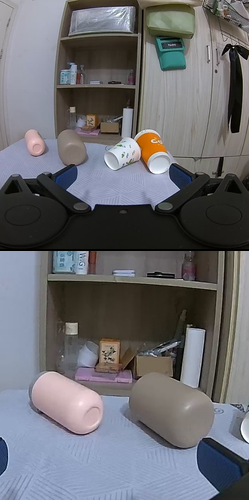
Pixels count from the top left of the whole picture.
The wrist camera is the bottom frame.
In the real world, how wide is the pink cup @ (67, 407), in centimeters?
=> Probably around 6.0 centimeters.
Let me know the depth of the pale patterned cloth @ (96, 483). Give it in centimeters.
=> About 28.0 centimeters from the camera.
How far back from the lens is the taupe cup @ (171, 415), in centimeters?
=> 34.0 centimeters, roughly.
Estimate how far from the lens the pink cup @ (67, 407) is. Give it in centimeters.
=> About 36.8 centimeters.
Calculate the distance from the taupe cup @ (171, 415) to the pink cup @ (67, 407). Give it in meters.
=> 0.129 meters
